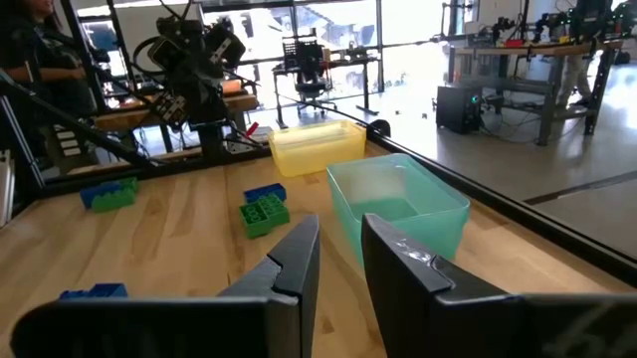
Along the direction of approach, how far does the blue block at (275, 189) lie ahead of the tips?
15.4 inches forward.
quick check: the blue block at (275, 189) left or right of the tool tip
Left.
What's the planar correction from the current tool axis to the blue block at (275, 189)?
3.1 inches left, 5.8 inches down.
